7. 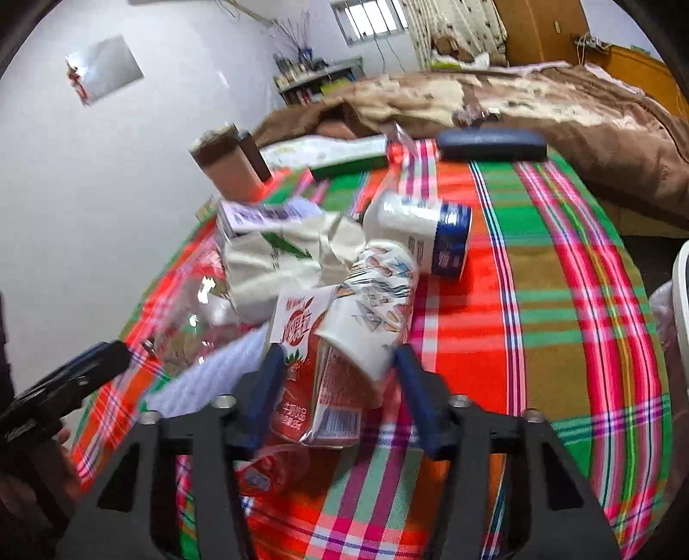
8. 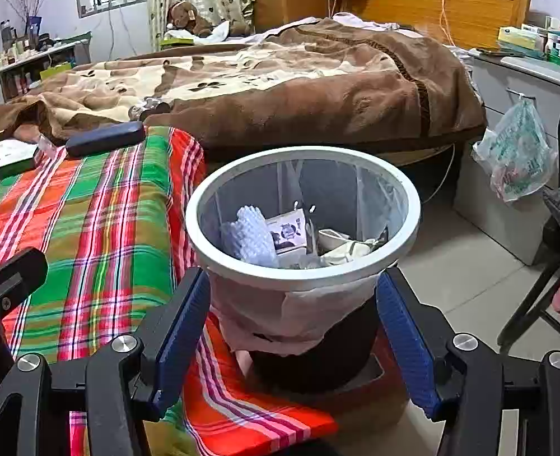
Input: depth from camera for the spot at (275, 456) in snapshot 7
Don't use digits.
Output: eleven centimetres
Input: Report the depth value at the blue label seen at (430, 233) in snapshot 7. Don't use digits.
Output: fourteen centimetres
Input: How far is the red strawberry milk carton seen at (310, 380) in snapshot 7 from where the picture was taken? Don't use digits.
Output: ten centimetres
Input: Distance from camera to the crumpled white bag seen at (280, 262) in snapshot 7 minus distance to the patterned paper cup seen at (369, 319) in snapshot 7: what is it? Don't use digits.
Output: five centimetres
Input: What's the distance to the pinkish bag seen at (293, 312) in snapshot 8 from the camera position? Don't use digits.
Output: twenty-seven centimetres
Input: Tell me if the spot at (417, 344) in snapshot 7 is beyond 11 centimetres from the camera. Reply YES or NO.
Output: YES
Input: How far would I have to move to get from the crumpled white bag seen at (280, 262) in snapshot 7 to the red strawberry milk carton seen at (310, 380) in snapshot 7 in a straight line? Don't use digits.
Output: eight centimetres
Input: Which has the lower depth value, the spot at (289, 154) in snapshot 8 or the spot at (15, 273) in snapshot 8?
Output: the spot at (15, 273) in snapshot 8
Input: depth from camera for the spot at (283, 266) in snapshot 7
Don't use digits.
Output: sixteen centimetres
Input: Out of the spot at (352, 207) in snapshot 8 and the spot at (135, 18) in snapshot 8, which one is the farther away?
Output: the spot at (135, 18) in snapshot 8
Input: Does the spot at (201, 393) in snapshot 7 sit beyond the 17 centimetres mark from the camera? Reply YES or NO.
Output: NO
